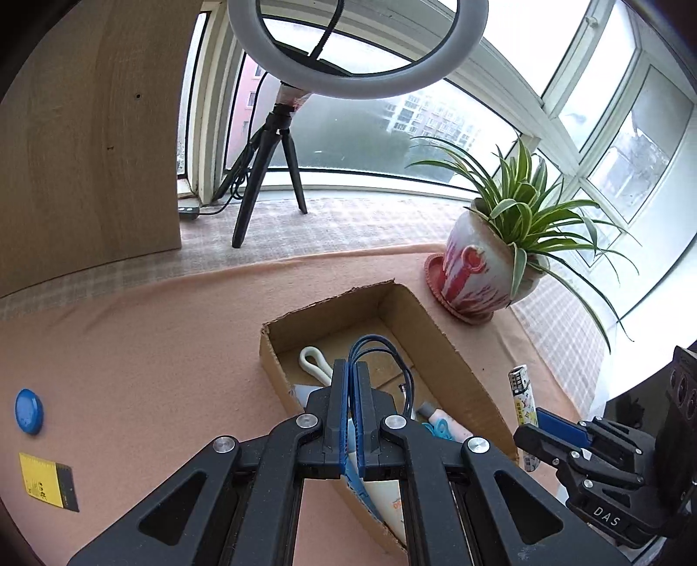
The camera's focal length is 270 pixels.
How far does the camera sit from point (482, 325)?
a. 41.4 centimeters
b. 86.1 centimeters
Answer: a. 41.4 centimeters
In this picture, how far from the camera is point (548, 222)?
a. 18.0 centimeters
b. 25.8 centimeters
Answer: b. 25.8 centimeters
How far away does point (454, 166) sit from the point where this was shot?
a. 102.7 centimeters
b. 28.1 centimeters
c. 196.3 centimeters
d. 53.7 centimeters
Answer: b. 28.1 centimeters
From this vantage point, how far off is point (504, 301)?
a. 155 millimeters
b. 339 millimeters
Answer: b. 339 millimeters
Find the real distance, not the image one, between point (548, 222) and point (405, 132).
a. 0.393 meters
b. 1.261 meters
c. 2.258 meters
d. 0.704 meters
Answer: a. 0.393 meters
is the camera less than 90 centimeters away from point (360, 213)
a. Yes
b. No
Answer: a. Yes
